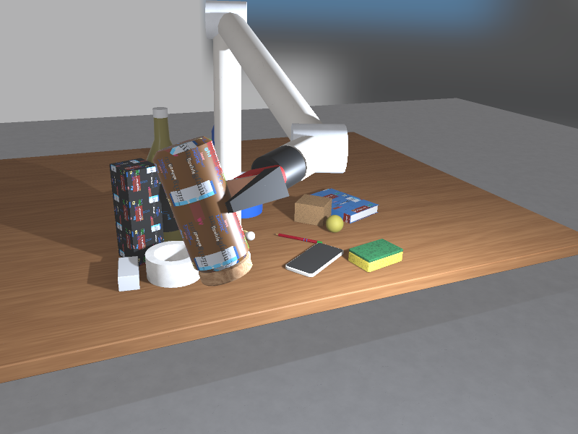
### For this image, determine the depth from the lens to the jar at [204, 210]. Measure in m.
0.511

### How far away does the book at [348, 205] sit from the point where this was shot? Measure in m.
1.375

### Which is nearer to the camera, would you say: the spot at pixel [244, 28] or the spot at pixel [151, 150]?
spot at pixel [244, 28]

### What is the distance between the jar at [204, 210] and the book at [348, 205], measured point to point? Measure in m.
0.897

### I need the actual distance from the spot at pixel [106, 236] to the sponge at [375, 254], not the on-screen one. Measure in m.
0.610

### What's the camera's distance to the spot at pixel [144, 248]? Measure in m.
1.079

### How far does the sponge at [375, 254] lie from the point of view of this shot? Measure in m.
1.096

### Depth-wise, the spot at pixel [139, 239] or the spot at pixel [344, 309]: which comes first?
spot at pixel [139, 239]

